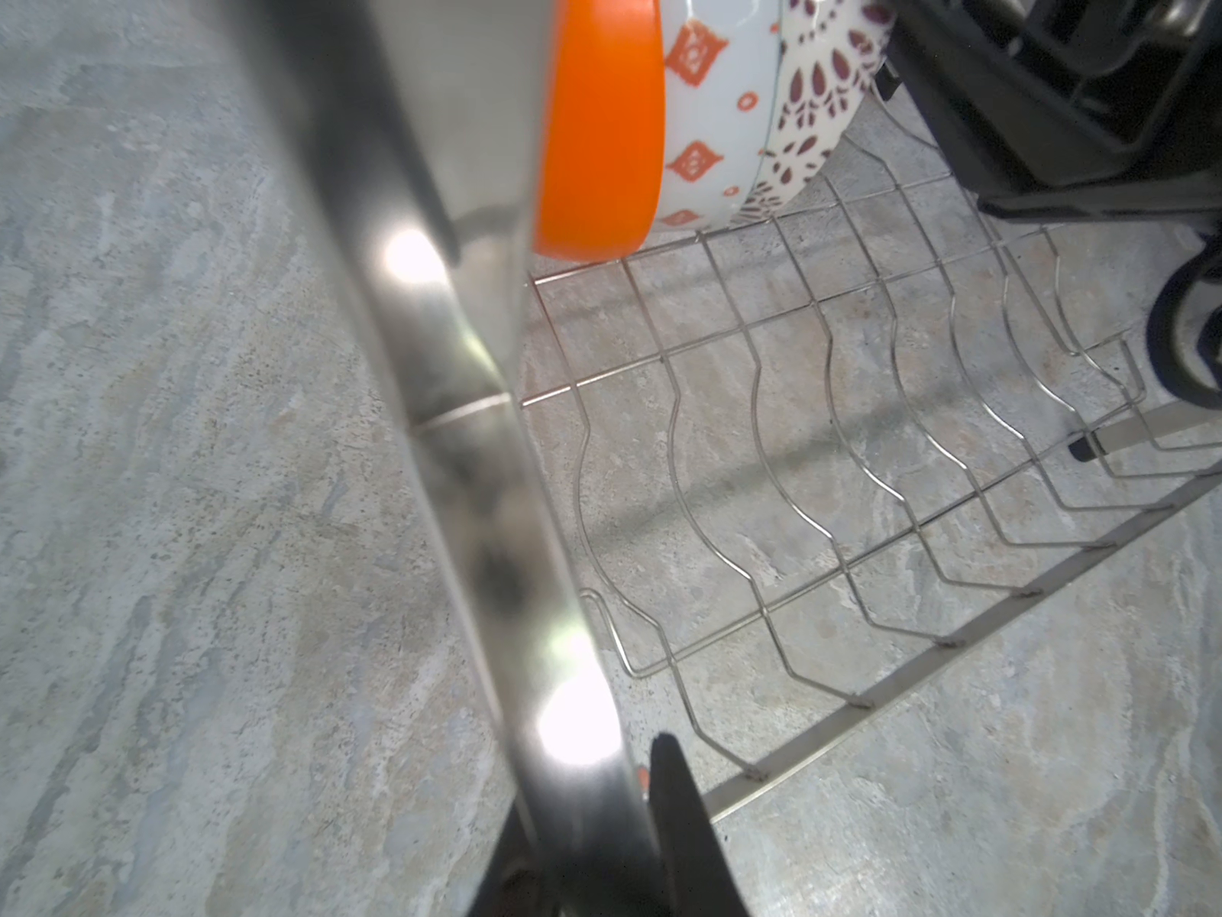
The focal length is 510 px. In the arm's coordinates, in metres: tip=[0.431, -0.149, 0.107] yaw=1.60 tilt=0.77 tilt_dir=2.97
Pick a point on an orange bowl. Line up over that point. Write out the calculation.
Orange bowl: at (606, 109)
Where the gripper would land: (598, 767)
Gap right in the image ~ -0.002 m
Gap up in the image ~ 0.120 m
Image right, in the arm's axes = (cos(yaw), sin(yaw)) = (cos(1.60), sin(1.60)) = (-0.029, 1.000)
Image up, in the arm's axes = (-sin(yaw), cos(yaw)) = (-1.000, -0.029)
Move = gap right * image right + gap up * image up = -0.002 * (-0.029, 1.000) + 0.120 * (-1.000, -0.029) = (-0.120, -0.005) m
New position = tip + move = (0.431, -0.149) + (-0.120, -0.005) = (0.311, -0.154) m
Length of the move = sqrt((-0.120)**2 + (-0.005)**2) = 0.120 m
Lined up to begin with (within 0.02 m)? 0.120 >= 0.02, so no
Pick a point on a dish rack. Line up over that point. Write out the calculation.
Dish rack: at (840, 399)
Where the gripper would land: (598, 767)
Gap right in the image ~ 0.141 m
Gap up in the image ~ 0.124 m
Image right, in the arm's axes = (cos(yaw), sin(yaw)) = (cos(1.60), sin(1.60)) = (-0.029, 1.000)
Image up, in the arm's axes = (-sin(yaw), cos(yaw)) = (-1.000, -0.029)
Move = gap right * image right + gap up * image up = 0.141 * (-0.029, 1.000) + 0.124 * (-1.000, -0.029) = (-0.128, 0.137) m
New position = tip + move = (0.431, -0.149) + (-0.128, 0.137) = (0.303, -0.012) m
Length of the move = sqrt((-0.128)**2 + 0.137**2) = 0.187 m
Lined up to begin with (within 0.02 m)? 0.187 >= 0.02, so no
